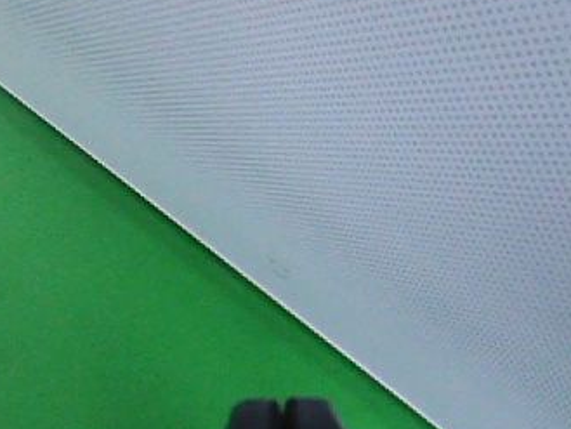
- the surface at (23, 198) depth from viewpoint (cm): 33.1
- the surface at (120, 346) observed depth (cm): 30.6
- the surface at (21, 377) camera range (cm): 29.8
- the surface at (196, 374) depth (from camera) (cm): 30.3
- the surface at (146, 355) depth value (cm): 30.5
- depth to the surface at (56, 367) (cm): 30.1
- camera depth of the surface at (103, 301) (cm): 31.4
